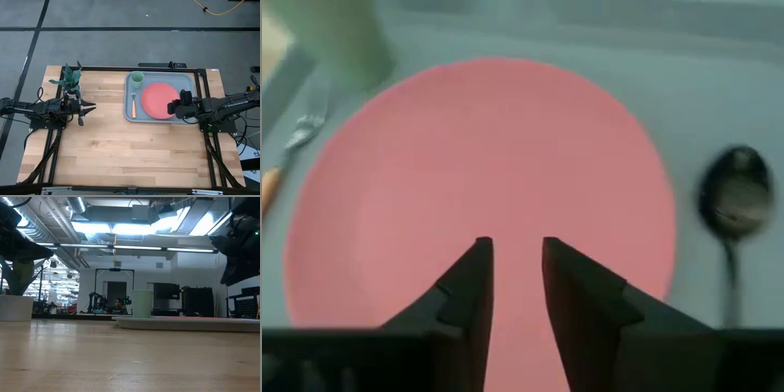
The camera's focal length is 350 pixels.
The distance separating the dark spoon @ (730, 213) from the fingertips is 0.147 meters.
